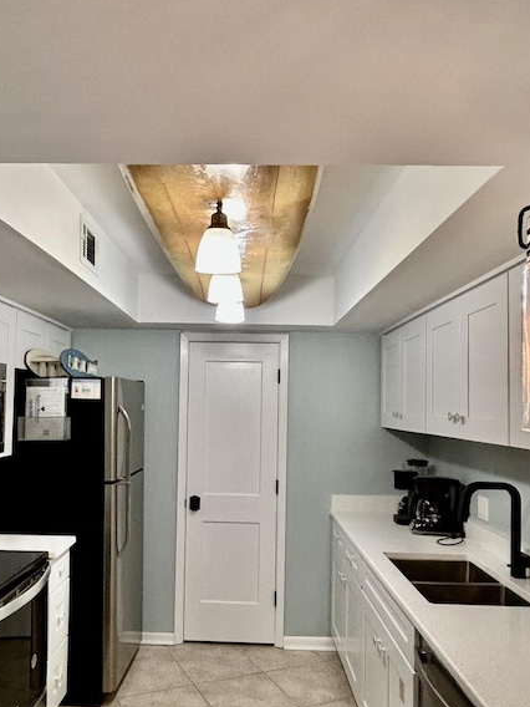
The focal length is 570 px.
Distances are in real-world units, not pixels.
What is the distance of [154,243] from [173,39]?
7.33ft

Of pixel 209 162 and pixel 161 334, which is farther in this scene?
pixel 161 334

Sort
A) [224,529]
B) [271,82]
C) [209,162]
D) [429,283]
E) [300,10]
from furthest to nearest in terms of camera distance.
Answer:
[224,529]
[429,283]
[209,162]
[271,82]
[300,10]

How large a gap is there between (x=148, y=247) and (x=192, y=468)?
1.63 metres

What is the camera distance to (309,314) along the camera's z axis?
12.5 ft

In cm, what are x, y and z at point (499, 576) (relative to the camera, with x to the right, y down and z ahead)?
(98, 94, 242)

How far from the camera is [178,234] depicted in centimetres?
221

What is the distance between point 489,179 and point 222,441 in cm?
293

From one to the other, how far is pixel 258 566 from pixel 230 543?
0.25 metres

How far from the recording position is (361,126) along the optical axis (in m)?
1.15

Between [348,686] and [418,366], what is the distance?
1921 mm

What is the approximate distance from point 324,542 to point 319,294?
1705 mm

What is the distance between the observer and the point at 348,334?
4.11m

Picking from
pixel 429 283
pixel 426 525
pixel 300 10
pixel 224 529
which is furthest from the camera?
pixel 224 529

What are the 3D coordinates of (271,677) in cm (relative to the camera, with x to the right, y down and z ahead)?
(4, 199, 339)

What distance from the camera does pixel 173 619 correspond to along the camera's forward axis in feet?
12.6

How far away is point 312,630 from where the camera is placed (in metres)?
3.88

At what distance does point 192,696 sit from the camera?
122 inches

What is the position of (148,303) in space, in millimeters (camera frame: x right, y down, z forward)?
(-764, -323, 3724)

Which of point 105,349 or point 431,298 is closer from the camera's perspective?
point 431,298

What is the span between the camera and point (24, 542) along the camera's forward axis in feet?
9.24

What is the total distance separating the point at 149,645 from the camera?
3.79 meters

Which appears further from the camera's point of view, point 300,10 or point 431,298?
point 431,298
